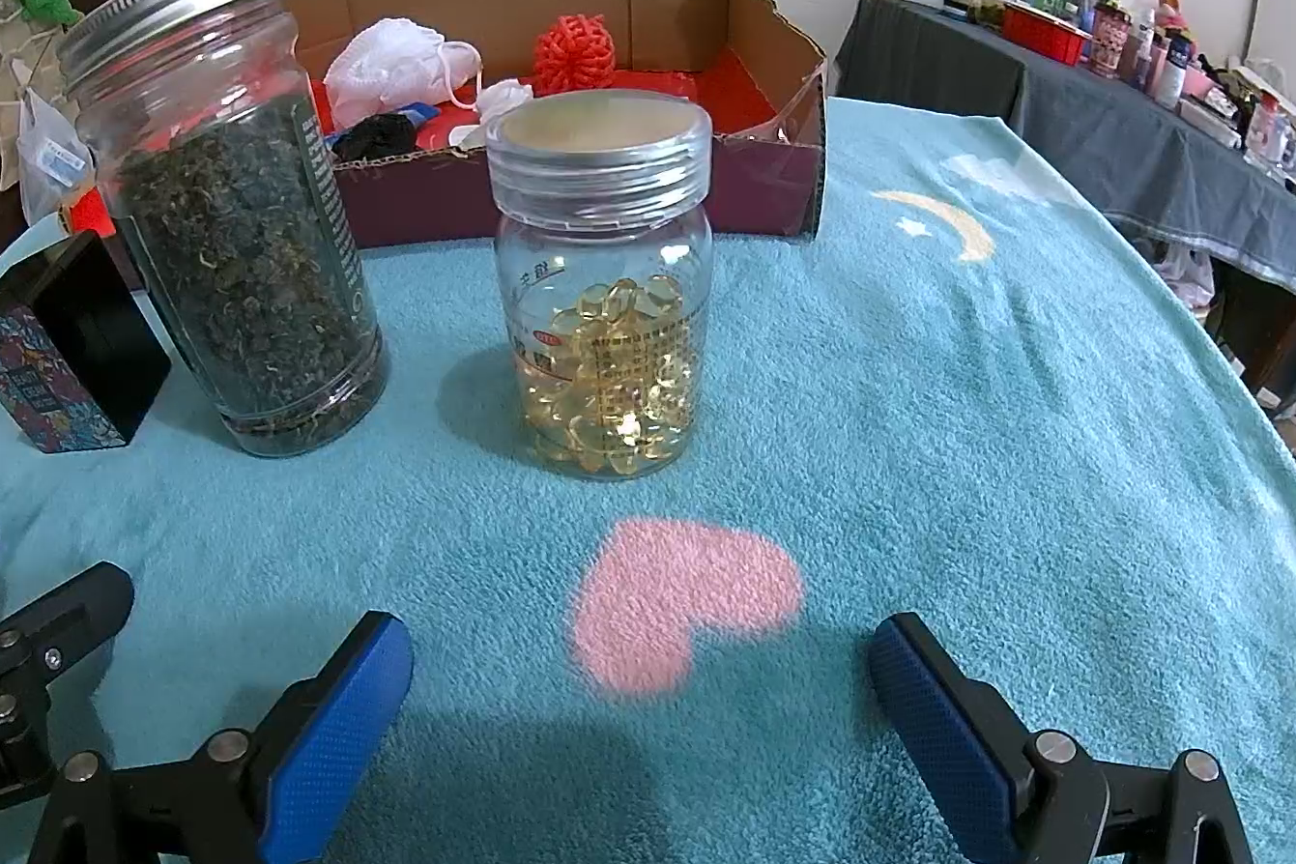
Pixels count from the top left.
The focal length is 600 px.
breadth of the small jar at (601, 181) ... 4.2 centimeters
